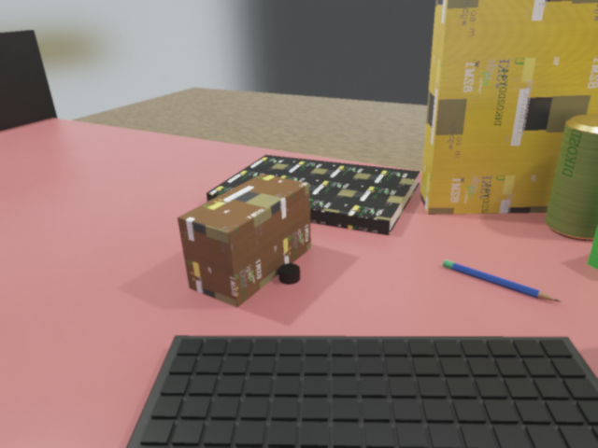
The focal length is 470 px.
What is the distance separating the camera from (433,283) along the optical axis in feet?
1.458

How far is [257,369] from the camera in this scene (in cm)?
32.9

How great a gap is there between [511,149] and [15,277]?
1.814 feet

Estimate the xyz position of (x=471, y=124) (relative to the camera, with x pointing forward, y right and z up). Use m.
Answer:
(0.525, 0.192, 0.111)

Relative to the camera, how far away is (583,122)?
47.4 centimetres

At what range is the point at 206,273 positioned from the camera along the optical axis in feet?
1.397

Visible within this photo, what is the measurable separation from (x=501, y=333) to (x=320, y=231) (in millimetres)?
234

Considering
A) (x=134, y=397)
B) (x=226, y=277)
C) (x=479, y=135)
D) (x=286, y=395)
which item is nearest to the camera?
(x=286, y=395)

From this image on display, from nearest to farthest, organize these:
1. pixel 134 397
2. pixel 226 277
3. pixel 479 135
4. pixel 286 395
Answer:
1. pixel 286 395
2. pixel 134 397
3. pixel 226 277
4. pixel 479 135

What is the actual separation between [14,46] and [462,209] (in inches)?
39.62

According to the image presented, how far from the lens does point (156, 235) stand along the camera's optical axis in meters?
0.555

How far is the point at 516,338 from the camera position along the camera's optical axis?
0.351 meters

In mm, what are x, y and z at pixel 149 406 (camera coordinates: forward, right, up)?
(306, -98, -119)

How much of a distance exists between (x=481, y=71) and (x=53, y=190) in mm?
602

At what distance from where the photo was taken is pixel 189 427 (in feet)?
0.939

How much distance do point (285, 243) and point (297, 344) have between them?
0.136 metres

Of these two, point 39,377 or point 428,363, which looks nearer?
point 428,363

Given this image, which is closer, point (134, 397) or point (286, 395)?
point (286, 395)

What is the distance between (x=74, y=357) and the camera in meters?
0.371

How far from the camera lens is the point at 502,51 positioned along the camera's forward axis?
0.490m

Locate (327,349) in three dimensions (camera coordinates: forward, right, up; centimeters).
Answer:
(34.8, 2.1, -9.3)

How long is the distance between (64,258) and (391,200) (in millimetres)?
380
